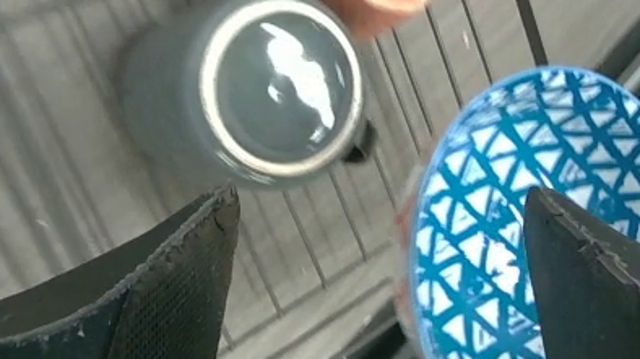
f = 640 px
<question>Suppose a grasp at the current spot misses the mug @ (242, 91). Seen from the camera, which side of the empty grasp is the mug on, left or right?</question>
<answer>left</answer>
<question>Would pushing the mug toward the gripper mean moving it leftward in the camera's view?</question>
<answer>no</answer>
